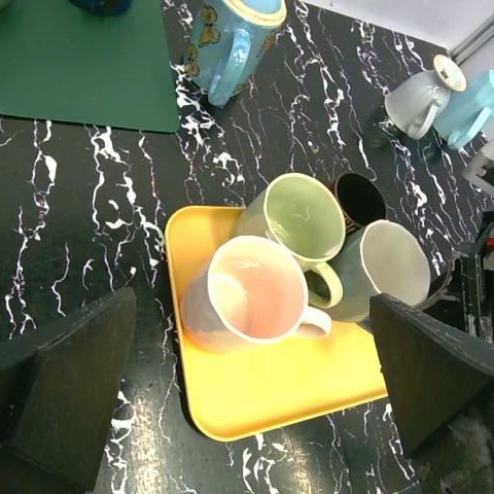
Do I correct left or right to get aligned with the green mug at (294, 217)? Answer in a sentence.

I'm going with right.

What's the along-axis gap between the gripper tips and the black mug at (359, 198)? Round it. Tell me briefly.

24 cm forward.

how much left or right till im lined up with the black mug at (359, 198)
Round it. Tell me briefly.

Around 11 cm to the right.

How far should the hand move laterally to line up with the pink mug at (248, 293)? Round it. Tell me briefly.

Best guess: 1 cm to the left.

Forward gap along the gripper's pointing direction between gripper tips and the green mug at (294, 217)? Round it. Tell me briefly.

Around 21 cm to go.

